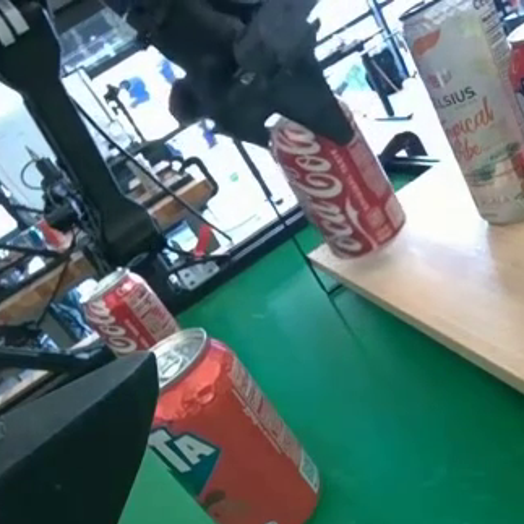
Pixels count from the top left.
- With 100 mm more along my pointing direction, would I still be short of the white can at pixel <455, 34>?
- yes
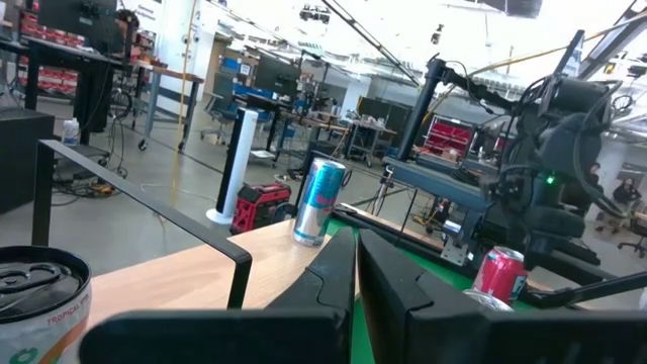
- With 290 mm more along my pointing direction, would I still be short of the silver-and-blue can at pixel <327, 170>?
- yes
